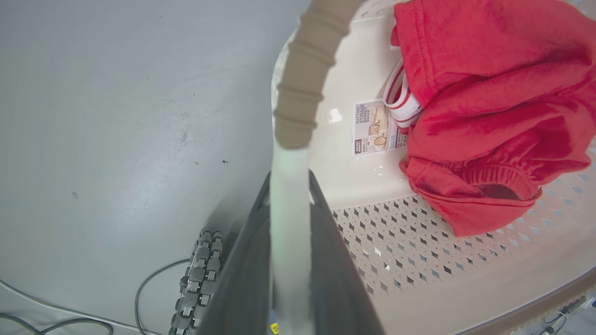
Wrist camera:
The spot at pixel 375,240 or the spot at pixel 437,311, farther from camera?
the spot at pixel 375,240

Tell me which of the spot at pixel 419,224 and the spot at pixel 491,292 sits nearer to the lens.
the spot at pixel 491,292

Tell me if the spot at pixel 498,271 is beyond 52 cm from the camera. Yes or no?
no

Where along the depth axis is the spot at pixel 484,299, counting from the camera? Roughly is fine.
19 cm

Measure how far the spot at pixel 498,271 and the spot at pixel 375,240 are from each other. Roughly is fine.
12 cm

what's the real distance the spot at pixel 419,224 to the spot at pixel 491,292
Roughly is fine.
9 cm

